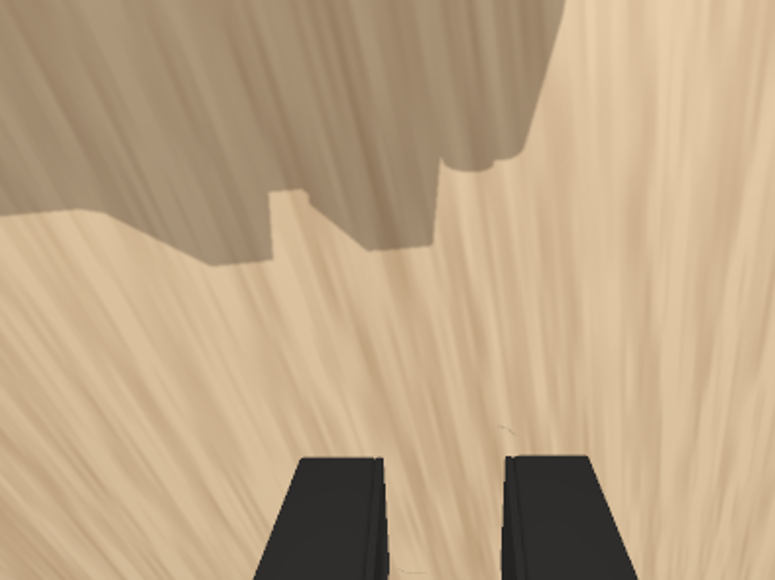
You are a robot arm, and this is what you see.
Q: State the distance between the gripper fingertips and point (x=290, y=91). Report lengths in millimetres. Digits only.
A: 41
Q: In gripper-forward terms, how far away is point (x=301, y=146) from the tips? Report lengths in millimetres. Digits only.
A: 28
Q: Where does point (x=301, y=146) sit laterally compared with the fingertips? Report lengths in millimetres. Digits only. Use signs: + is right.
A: -14
